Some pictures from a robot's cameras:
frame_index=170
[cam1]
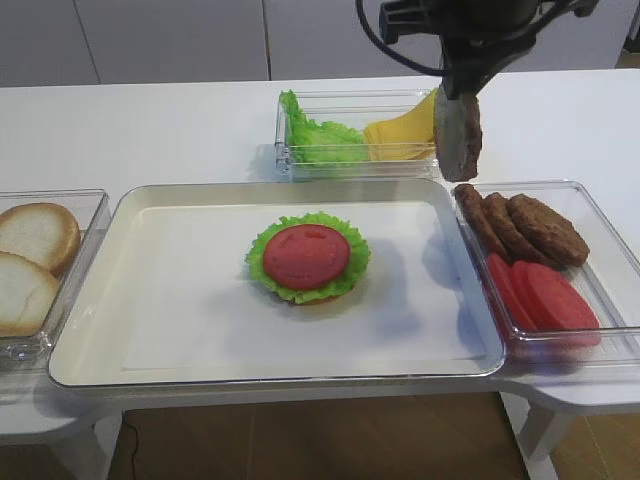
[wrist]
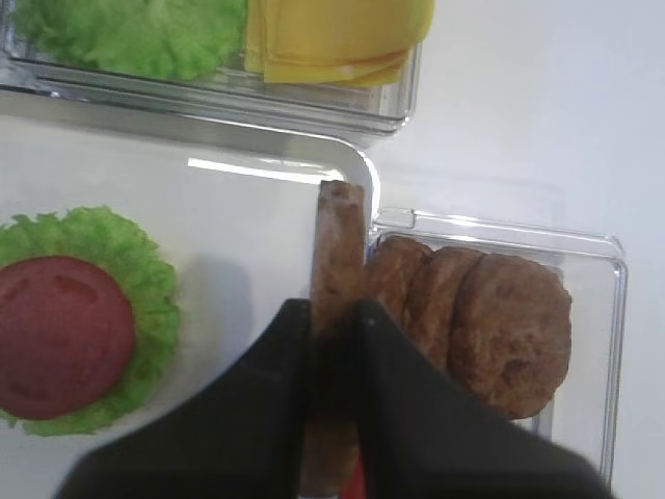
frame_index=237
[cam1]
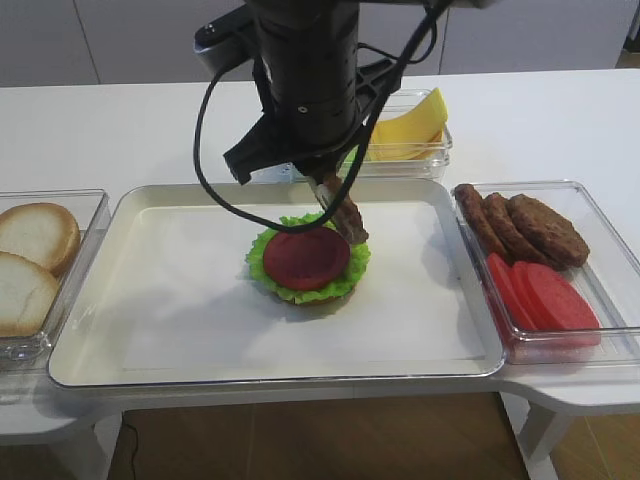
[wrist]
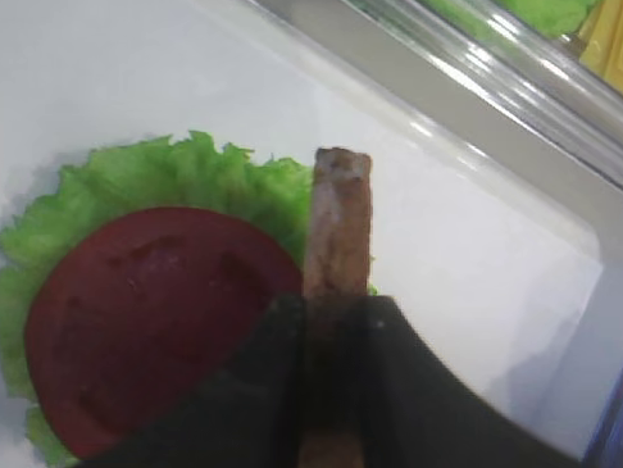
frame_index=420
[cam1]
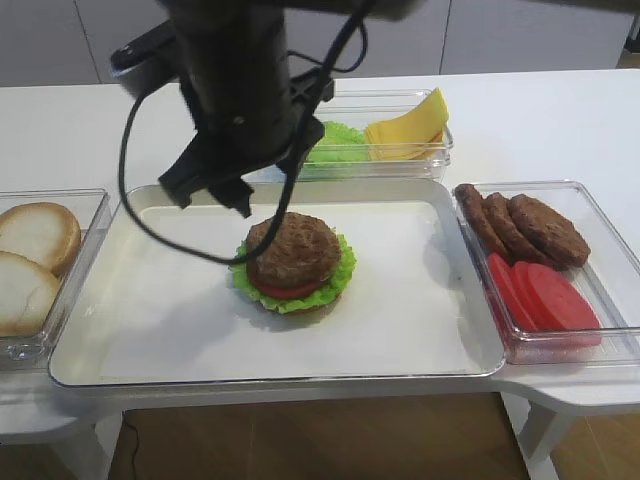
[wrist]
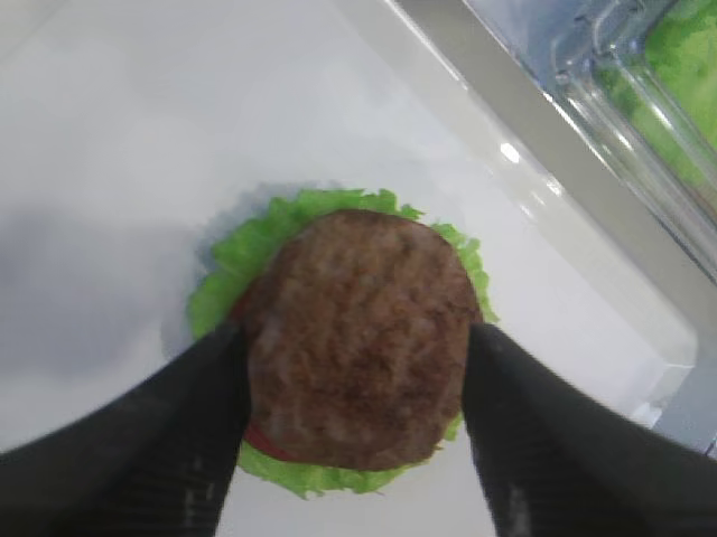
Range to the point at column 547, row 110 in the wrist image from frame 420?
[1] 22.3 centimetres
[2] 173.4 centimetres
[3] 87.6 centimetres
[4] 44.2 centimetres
1

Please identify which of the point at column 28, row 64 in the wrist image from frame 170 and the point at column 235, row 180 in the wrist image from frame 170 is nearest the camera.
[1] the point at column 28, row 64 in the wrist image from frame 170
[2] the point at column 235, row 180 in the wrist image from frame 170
1

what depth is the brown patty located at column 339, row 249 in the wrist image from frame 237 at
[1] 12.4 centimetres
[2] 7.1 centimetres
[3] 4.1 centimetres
1

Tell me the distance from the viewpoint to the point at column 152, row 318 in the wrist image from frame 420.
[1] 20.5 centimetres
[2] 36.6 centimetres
1

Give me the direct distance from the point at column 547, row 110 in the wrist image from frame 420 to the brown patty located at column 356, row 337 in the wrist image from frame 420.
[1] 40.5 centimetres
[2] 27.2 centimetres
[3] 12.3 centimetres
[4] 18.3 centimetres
3

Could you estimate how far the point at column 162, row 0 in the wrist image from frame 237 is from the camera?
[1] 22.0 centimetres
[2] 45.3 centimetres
1

